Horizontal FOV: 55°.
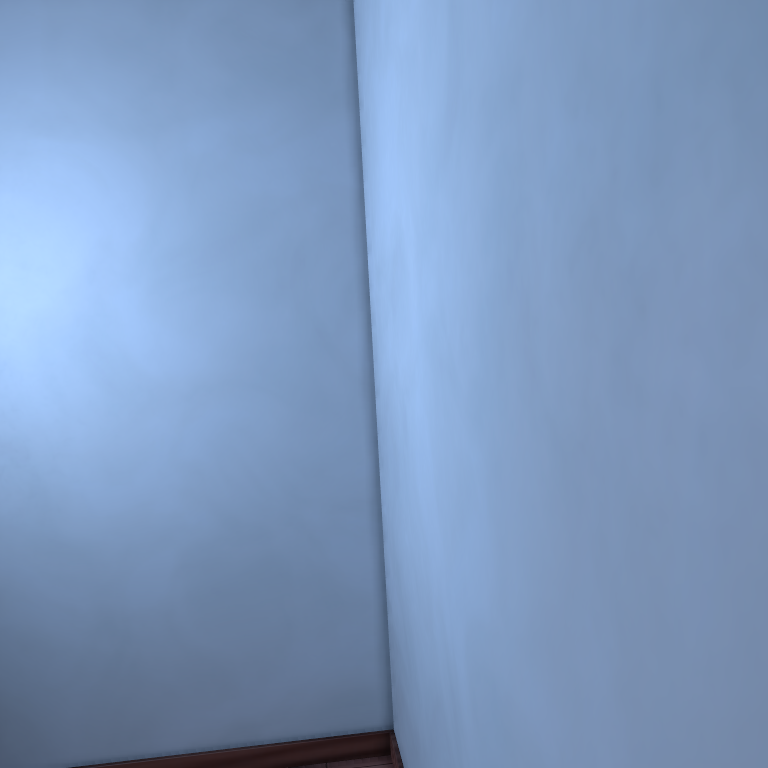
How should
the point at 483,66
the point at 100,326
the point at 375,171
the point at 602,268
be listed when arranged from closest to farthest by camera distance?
1. the point at 602,268
2. the point at 483,66
3. the point at 375,171
4. the point at 100,326

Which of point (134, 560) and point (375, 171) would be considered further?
point (134, 560)

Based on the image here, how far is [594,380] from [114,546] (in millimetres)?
1781

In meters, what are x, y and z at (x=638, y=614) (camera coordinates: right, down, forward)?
(0.175, 0.158, 0.503)

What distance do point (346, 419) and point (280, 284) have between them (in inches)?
16.62

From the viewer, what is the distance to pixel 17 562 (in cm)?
199.0

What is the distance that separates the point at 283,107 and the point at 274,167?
16.7 cm

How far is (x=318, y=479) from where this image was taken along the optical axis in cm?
208.1

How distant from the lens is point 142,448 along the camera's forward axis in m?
2.017

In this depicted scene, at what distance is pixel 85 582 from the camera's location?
2015 millimetres

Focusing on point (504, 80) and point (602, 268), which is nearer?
point (602, 268)

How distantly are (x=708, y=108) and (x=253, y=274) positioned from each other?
174.0 centimetres

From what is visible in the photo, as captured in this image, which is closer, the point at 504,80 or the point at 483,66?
the point at 504,80

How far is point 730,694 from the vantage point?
1.303ft

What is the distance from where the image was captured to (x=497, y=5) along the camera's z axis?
0.734m

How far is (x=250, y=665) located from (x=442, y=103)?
5.460 feet

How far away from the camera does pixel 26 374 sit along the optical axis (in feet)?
6.469

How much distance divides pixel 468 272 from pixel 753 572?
603mm

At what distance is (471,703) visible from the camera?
1.057 meters

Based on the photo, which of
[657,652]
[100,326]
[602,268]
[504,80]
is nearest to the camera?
[657,652]

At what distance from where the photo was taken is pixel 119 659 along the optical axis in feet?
6.677

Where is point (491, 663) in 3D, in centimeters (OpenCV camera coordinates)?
(13.6, 35.3, 92.4)

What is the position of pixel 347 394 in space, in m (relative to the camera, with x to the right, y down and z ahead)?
(-0.104, 0.030, 2.080)
